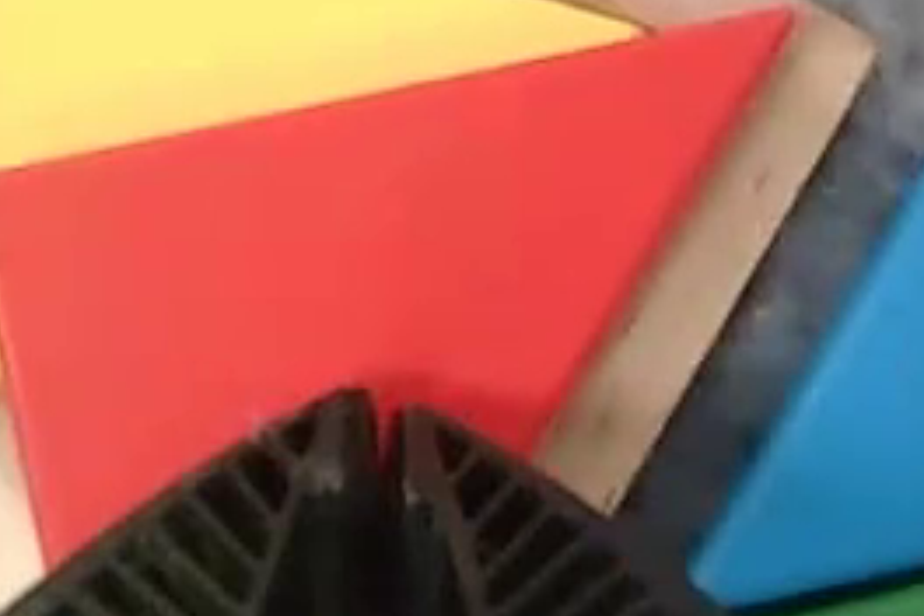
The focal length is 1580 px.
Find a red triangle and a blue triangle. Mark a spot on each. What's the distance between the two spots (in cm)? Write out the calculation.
Red triangle: at (397, 232), depth ≈ 13.4 cm
Blue triangle: at (901, 407), depth ≈ 13.7 cm
Offset across the image ≈ 4.6 cm
Depth offset = 13.7 - 13.4 = 0.3 cm
Straight-line distance = √(offset across the image² + depth offset²) = √(4.6² + 0.3²) = 4.6 cm
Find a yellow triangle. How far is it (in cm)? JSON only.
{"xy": [12, 22], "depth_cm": 14.4}
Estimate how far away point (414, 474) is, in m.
0.116
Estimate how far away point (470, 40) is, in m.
0.144
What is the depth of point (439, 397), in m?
0.134
